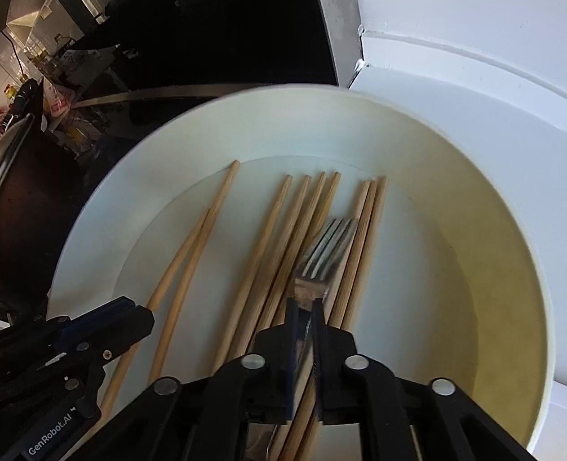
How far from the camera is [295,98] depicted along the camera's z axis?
148 mm

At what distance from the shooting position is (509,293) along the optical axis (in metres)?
0.086

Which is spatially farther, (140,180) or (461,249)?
(140,180)

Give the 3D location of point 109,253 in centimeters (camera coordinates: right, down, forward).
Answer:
(-14.0, 1.6, 19.0)

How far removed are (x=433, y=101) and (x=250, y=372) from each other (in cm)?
26.1

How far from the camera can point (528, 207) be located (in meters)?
0.147

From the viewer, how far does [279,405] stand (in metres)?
0.063

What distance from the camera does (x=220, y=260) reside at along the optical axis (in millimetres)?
176

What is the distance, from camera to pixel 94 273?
0.587 feet

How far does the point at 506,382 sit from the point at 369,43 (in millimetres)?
304

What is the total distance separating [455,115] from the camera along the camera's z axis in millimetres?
199

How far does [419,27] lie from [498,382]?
0.291 m

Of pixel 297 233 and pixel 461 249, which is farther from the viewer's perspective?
pixel 297 233

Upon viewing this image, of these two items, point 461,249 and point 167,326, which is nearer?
point 461,249

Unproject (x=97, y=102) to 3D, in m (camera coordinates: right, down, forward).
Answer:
(-0.453, -0.312, 0.502)

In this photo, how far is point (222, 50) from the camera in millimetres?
245
